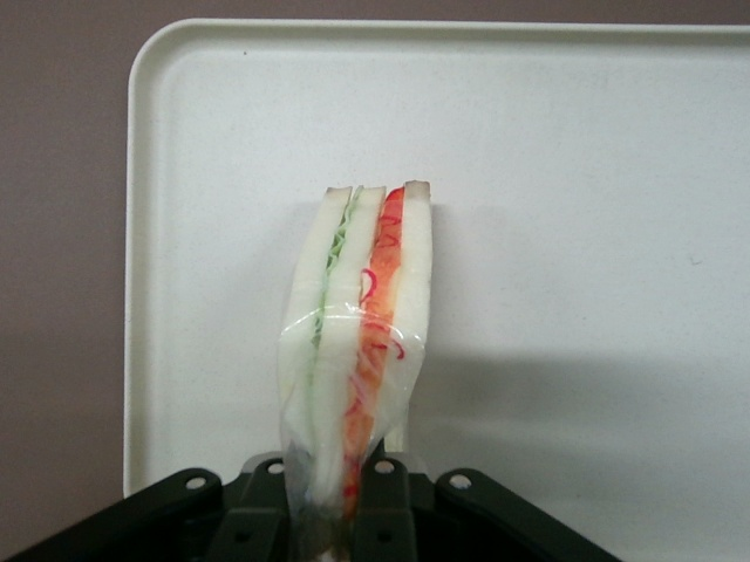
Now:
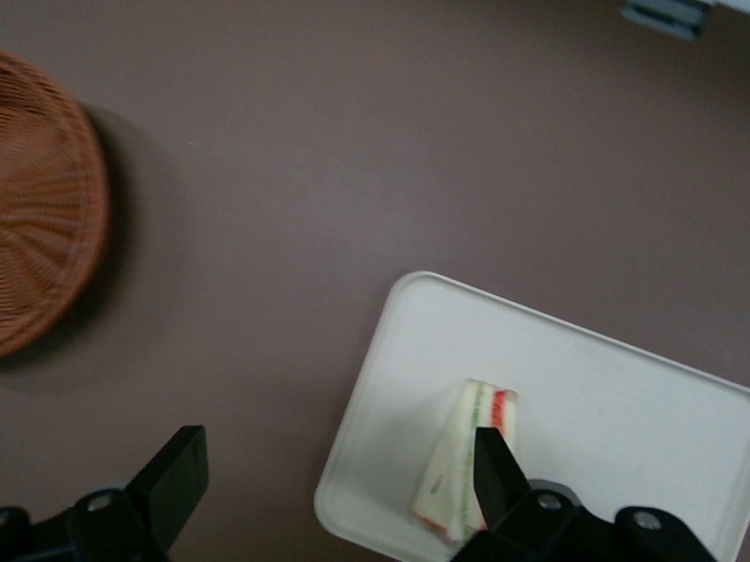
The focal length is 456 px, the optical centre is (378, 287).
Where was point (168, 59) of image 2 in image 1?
out of view
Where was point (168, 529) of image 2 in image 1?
on the gripper
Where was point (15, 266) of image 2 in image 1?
out of view
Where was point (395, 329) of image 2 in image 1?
[165, 159]
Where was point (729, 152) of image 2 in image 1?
out of view
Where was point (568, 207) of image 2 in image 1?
out of view
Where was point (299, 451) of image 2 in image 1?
[81, 433]
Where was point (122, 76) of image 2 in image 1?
out of view
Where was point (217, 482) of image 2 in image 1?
out of view
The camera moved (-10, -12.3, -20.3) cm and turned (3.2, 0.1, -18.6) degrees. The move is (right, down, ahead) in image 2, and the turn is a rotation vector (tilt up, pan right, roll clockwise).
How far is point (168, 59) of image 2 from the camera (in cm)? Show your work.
Same point in image 1: out of view, so can't triangulate
Depth ≈ 45.9 cm
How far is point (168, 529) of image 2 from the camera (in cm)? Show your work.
Same point in image 1: it moves with the camera, so can't triangulate
Depth ≈ 12.3 cm
